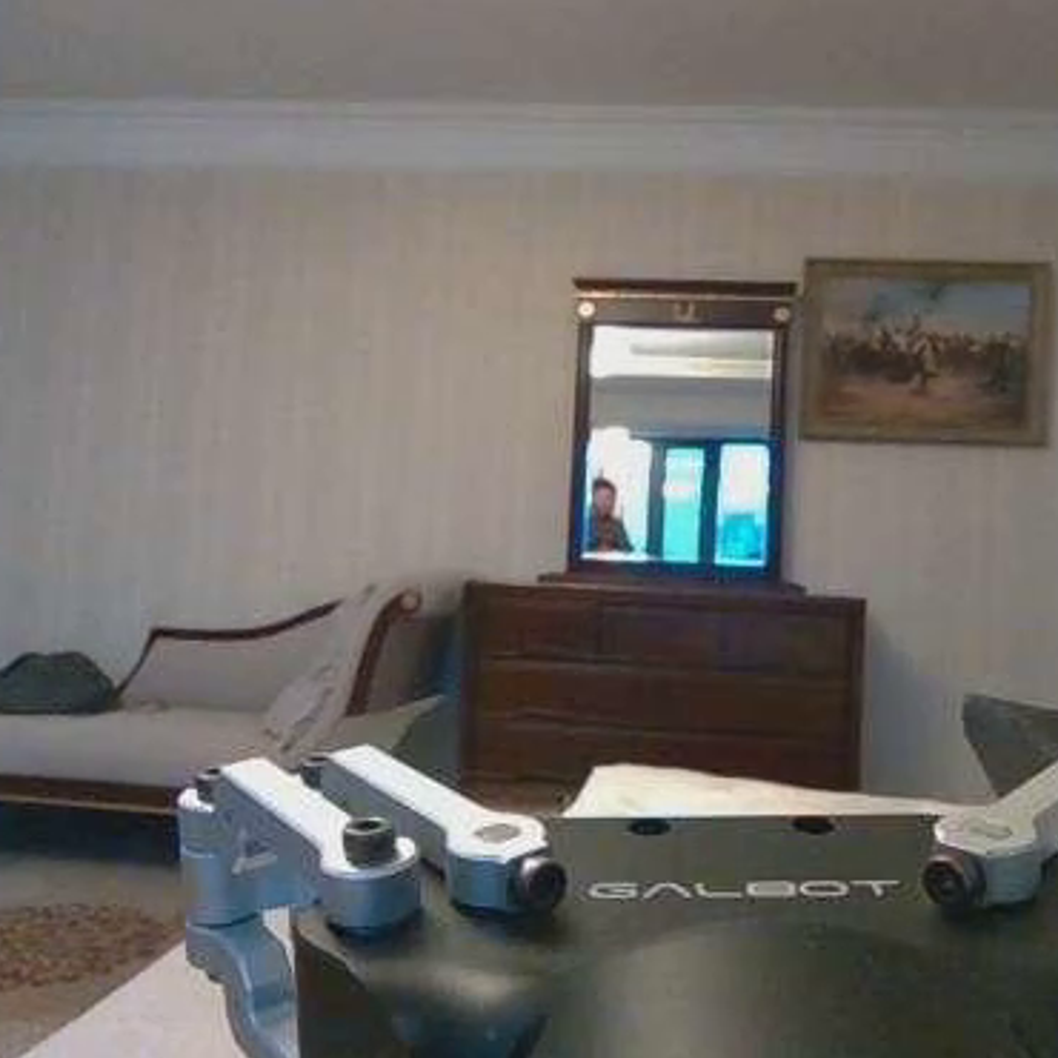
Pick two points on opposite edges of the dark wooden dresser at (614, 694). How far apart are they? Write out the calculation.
Actual size ≈ 110.3 cm
Edges: (464, 694), (859, 694)
Size in the image = 859 - 464 = 395 px
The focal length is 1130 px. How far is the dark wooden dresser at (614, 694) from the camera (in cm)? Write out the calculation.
Depth = focal length * actual size / size in the image = 1130 * 110.3 / 395 = 315.5 cm
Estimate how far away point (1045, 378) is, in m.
3.610
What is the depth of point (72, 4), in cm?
318.2
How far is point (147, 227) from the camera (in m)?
3.887
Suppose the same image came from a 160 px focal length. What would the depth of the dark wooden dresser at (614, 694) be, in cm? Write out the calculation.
Depth = focal length * actual size / size in the image = 160 * 110.3 / 395 = 44.7 cm
